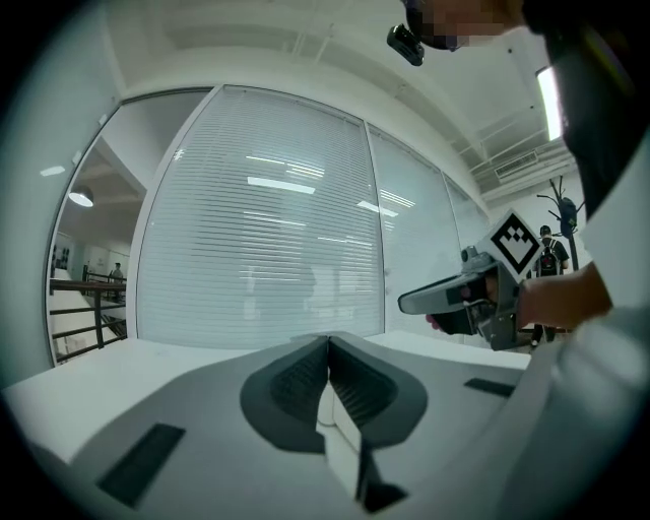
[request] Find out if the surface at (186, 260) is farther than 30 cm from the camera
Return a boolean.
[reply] True
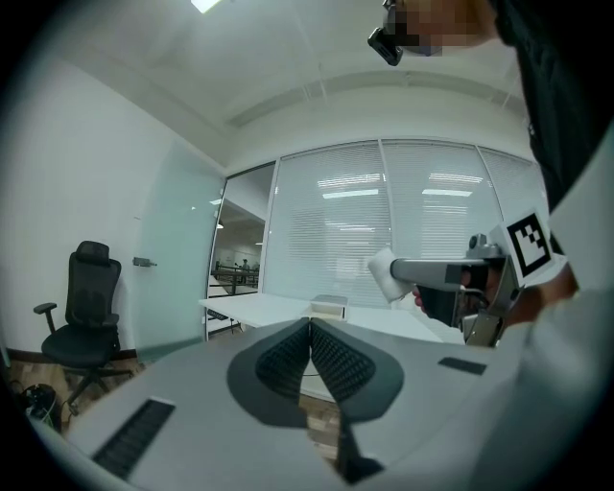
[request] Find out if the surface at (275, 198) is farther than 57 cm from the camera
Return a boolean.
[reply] True
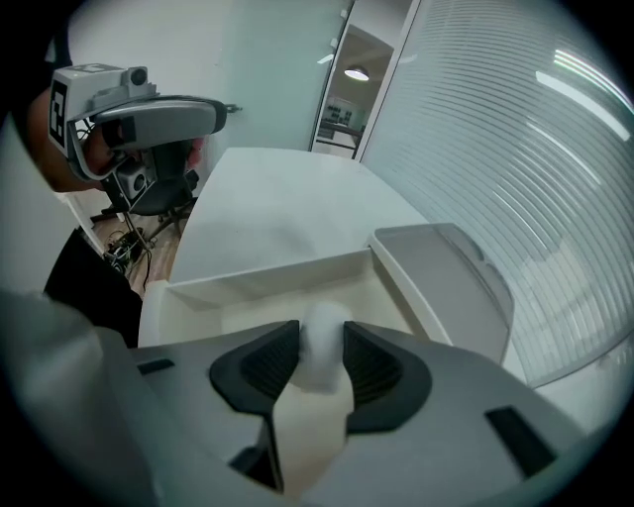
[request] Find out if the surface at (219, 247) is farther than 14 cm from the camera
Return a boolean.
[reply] True
